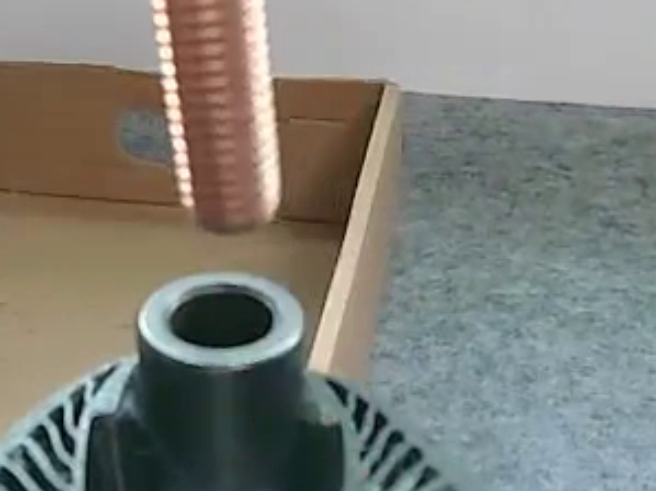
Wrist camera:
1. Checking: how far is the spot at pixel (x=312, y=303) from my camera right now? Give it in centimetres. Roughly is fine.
roughly 37 cm
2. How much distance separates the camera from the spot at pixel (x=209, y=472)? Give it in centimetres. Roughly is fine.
roughly 11 cm
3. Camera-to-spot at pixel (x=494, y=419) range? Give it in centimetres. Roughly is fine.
roughly 33 cm
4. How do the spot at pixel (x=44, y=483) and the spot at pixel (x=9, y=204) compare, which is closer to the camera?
the spot at pixel (x=44, y=483)
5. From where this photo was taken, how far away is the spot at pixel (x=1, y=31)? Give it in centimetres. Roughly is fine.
roughly 50 cm
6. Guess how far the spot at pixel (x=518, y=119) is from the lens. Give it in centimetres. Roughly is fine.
roughly 46 cm
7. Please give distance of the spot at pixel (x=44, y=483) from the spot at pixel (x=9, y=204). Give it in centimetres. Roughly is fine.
roughly 35 cm
